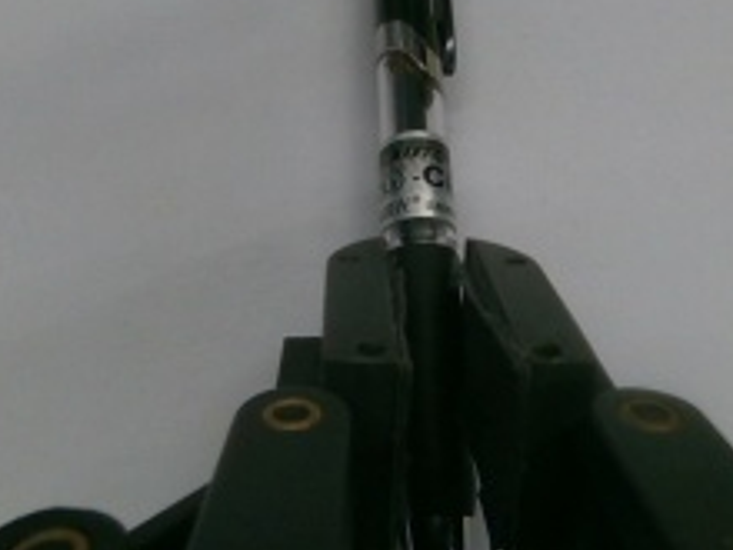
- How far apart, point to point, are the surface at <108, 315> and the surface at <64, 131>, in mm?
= 37
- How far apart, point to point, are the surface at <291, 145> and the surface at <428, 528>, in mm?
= 73
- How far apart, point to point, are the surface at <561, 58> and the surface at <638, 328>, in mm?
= 55
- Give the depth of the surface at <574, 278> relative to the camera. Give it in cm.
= 12.6
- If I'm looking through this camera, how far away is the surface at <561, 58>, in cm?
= 14.2
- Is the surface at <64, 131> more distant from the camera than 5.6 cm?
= yep
